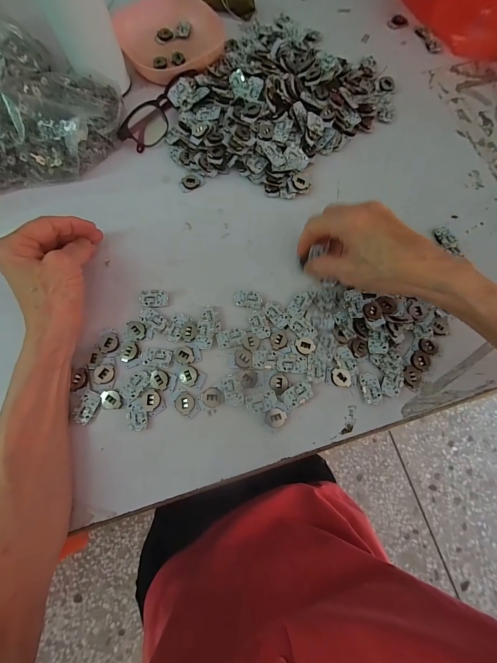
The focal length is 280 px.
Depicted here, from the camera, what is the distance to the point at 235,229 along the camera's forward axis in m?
0.316

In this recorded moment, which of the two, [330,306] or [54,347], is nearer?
[54,347]

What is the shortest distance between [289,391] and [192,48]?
0.501 meters

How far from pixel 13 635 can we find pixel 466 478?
4.232 ft

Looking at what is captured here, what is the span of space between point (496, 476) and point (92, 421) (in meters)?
1.359

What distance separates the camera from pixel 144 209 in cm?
32.1

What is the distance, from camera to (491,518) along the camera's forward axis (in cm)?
97.2

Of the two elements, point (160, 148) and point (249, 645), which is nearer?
point (249, 645)

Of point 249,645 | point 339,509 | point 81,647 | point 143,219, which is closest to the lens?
point 249,645

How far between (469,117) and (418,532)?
1156mm

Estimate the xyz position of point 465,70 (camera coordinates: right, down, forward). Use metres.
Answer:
(0.306, -0.368, 0.397)

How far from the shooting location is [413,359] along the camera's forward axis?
0.277 meters

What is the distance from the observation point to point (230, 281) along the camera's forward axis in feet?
0.968

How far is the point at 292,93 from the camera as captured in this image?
0.323m

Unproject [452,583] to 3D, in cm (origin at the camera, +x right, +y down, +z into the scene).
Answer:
(66.5, 82.2, 91.2)

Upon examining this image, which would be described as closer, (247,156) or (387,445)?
(247,156)

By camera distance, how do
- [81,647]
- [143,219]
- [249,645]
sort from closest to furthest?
[249,645] → [143,219] → [81,647]

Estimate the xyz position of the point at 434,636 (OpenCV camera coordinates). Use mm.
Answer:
(120, 197, 180)

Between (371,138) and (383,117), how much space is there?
37 mm

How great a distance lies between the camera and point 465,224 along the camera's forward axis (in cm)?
32.8

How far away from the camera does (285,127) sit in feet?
1.047

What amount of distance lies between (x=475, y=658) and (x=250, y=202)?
1.310 feet

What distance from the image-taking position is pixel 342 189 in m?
0.336
